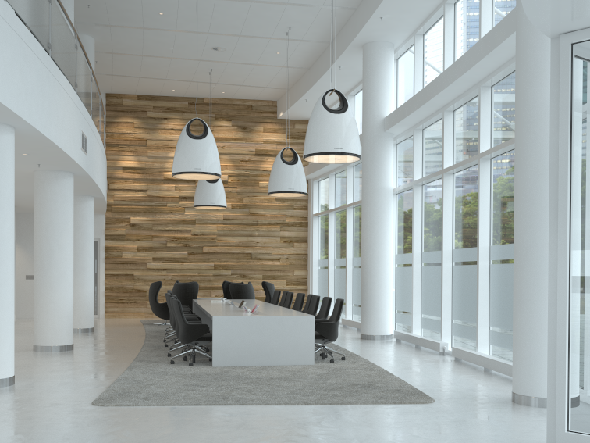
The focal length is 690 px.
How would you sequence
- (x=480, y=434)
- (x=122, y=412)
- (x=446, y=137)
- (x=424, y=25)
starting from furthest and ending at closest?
(x=424, y=25) → (x=446, y=137) → (x=122, y=412) → (x=480, y=434)

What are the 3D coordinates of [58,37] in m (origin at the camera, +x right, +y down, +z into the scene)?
(-3.35, -2.60, 10.08)

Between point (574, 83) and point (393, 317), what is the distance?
10.4 meters

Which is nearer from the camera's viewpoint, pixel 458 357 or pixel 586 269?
pixel 586 269

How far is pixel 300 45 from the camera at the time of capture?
655 inches

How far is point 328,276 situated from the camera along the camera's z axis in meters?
19.8

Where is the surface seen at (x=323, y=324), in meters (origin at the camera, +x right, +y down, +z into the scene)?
(0.43, 1.56, 10.36)

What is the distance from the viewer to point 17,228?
802 inches

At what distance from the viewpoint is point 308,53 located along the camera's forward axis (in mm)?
17216

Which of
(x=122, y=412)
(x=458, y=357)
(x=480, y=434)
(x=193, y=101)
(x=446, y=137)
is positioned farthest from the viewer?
(x=193, y=101)

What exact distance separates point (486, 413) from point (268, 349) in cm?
404

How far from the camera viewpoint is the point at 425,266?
1340 cm

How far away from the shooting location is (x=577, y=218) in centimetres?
507

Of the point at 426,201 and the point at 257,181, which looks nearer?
the point at 426,201

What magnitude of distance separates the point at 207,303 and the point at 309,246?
7.75 metres

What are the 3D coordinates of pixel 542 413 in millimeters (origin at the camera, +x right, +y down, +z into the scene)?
(2422, 1879, 6647)

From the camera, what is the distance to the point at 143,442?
540 centimetres

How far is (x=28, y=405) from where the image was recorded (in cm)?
693

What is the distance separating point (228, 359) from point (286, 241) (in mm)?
11784

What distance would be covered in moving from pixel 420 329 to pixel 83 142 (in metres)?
7.16

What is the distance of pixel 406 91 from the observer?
48.8 ft

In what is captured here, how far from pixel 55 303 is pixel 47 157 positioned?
8.65 ft

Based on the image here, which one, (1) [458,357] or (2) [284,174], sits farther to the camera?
(2) [284,174]
